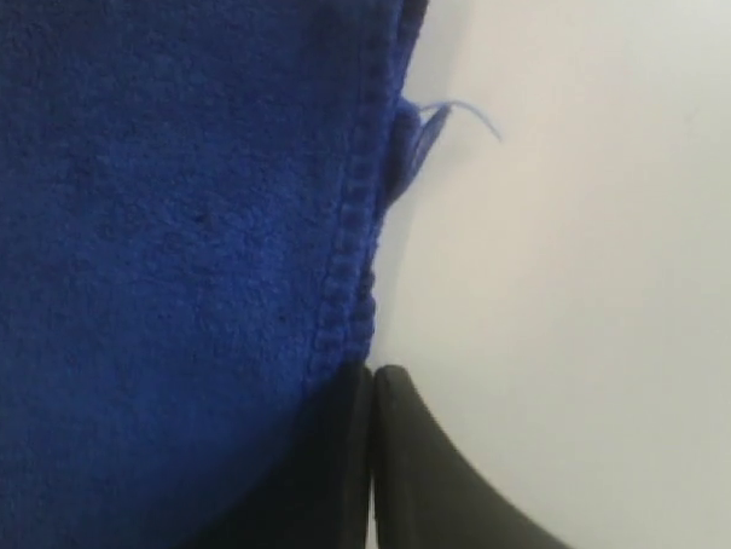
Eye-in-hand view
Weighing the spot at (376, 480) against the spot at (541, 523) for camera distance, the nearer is the spot at (376, 480).
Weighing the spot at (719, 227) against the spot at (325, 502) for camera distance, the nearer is the spot at (325, 502).
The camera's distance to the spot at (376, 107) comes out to 0.107 m.
